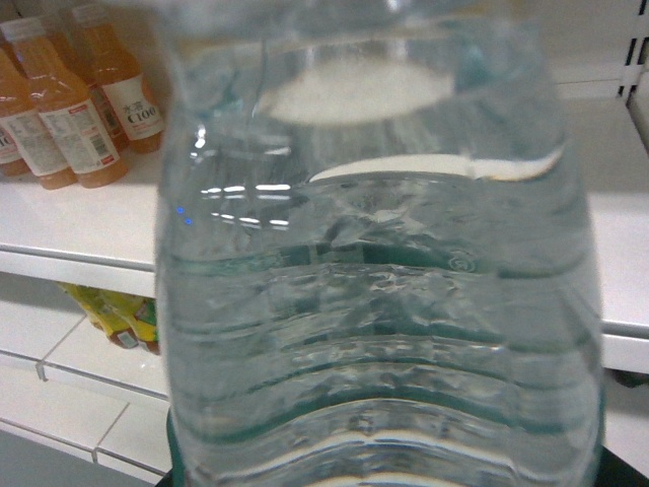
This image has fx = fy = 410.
[request] For my depth test, please say which of point x=27, y=368 and point x=625, y=97 is the farther object.
[reply] Farther: point x=27, y=368
[request] What's the camera depth reading for point x=147, y=322 in mm?
[reply] Looks like 649mm.
[request] depth of point x=79, y=191
Use mm.
[reply] Roughly 552mm.
[request] From where this photo was taken, how far away is point x=153, y=145 in mm?
[reply] Looks like 612mm.
[request] Guess how far point x=34, y=73 is from the lens. Use mm.
[reply] That's 485mm.
[request] Could you estimate how far point x=64, y=271 is from the camera in mm?
[reply] The camera is 436mm from point x=64, y=271.
